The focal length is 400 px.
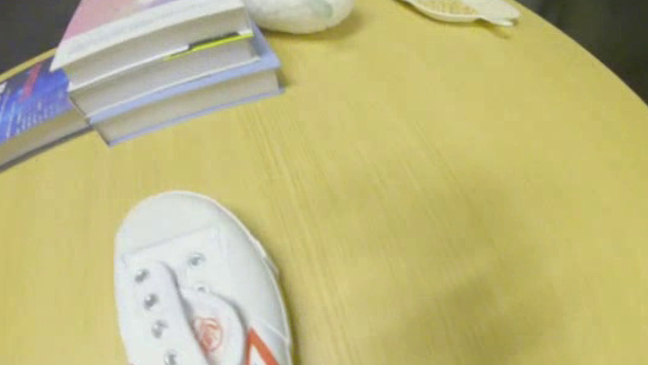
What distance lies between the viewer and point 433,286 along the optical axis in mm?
227

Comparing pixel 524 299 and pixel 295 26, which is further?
pixel 295 26

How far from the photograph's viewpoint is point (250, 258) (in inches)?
7.69

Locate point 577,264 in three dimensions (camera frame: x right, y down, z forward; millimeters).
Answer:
(181, 50, 238)

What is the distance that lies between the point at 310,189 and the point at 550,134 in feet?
0.761

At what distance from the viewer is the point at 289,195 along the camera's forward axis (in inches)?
10.71

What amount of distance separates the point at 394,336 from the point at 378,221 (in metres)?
0.085

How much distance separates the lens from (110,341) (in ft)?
0.663

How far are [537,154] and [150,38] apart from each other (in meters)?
0.319

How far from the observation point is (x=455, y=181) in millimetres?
282

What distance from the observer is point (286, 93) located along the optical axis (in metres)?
0.351

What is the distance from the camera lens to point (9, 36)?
50.5cm

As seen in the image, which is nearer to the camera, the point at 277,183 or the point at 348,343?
the point at 348,343

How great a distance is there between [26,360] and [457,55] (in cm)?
50.4

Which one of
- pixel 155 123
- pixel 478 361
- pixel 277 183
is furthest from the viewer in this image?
pixel 155 123

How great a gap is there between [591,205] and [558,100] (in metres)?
0.153

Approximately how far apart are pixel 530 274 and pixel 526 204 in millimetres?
63

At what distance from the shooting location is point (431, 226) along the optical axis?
25.5cm

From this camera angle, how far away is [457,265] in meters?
0.236

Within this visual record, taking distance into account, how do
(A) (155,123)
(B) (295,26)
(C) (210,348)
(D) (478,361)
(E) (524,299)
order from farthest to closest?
(B) (295,26)
(A) (155,123)
(E) (524,299)
(D) (478,361)
(C) (210,348)

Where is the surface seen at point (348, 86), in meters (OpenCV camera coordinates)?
(0.024, -0.102, 0.358)

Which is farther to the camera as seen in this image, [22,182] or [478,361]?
[22,182]

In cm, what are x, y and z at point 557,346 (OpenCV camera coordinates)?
(15.0, 10.1, 19.9)
